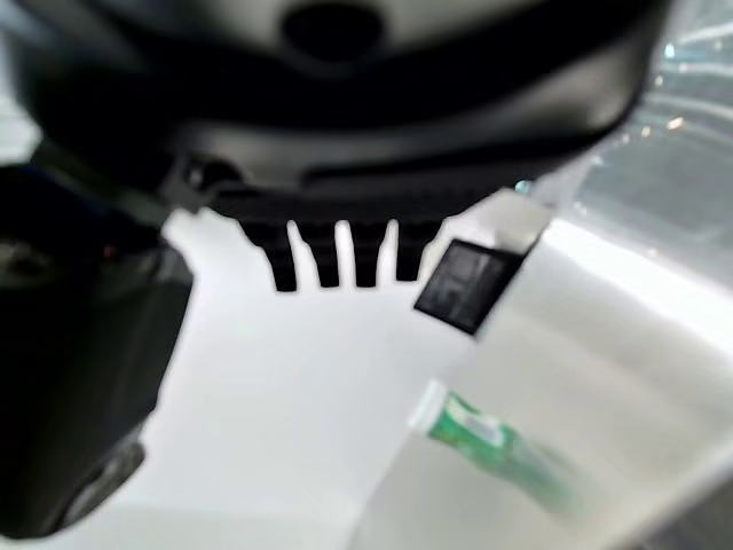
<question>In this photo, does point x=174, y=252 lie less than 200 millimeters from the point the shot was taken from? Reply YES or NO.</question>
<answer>YES</answer>
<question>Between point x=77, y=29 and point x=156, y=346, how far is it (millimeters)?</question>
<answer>roughly 58 millimeters</answer>
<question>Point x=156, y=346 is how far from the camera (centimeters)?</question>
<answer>roughly 7.7 centimeters</answer>
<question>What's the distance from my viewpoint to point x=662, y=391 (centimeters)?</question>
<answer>roughly 22.3 centimeters</answer>
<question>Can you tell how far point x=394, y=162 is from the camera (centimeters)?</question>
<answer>roughly 5.9 centimeters</answer>
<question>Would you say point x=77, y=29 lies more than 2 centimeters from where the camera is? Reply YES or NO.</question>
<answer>YES</answer>
